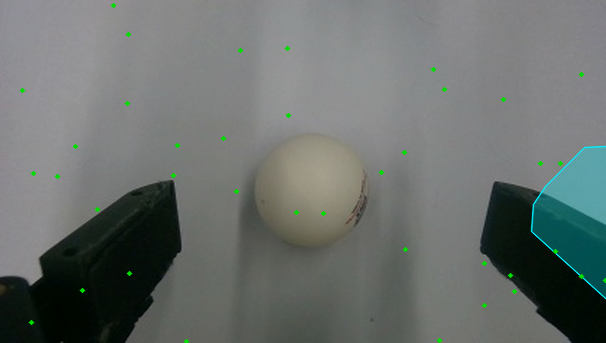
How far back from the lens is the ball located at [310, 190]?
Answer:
About 9.8 cm
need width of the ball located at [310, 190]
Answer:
About 3.8 cm
